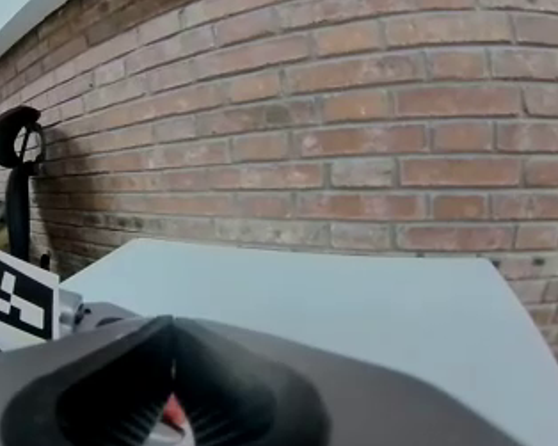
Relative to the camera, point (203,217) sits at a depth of 0.59 metres.
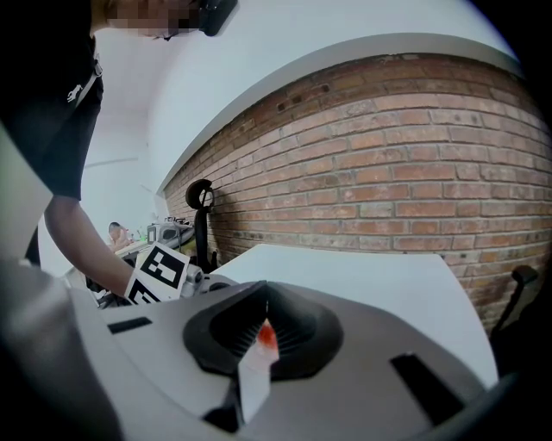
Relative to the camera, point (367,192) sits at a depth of 0.37 metres.
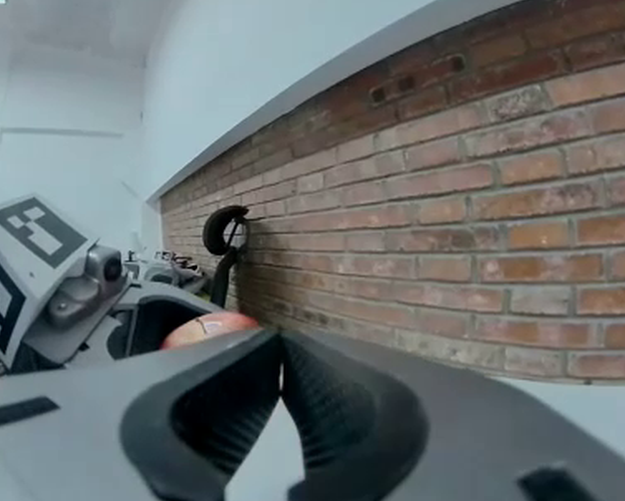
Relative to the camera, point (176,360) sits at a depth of 0.08 metres.
